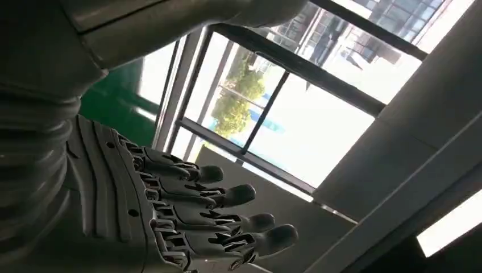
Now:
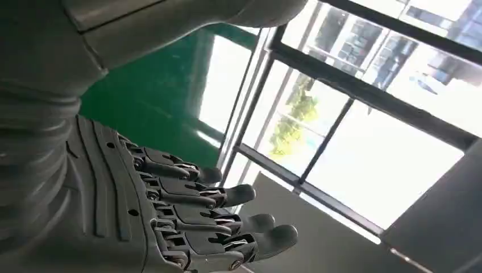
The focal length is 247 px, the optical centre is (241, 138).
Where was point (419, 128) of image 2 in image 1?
[342, 98]
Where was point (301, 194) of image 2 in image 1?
[244, 164]
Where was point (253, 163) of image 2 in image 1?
[198, 137]
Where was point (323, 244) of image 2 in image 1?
[265, 207]
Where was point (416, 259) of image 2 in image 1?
[342, 211]
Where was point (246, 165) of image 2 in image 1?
[191, 139]
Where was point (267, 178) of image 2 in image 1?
[211, 151]
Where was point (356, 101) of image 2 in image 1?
[292, 75]
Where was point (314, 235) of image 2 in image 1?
[257, 200]
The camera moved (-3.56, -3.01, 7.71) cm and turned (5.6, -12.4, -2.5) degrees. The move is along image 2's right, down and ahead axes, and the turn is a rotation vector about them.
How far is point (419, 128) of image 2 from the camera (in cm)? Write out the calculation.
Match in image 1: (342, 98)
Lens distortion: small
Without the rotation = (342, 98) rotated by (-5.6, 12.4, 2.5) degrees = (411, 125)
Parallax in x = 411 - 419 = -8 px, too small to triangulate
Depth by eye ≈ 252.3 cm
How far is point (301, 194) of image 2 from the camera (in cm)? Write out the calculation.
Match in image 1: (244, 164)
Lens distortion: small
Without the rotation = (244, 164) rotated by (-5.6, 12.4, 2.5) degrees = (297, 191)
Parallax in x = 297 - 301 = -4 px, too small to triangulate
Depth by eye ≈ 338.7 cm
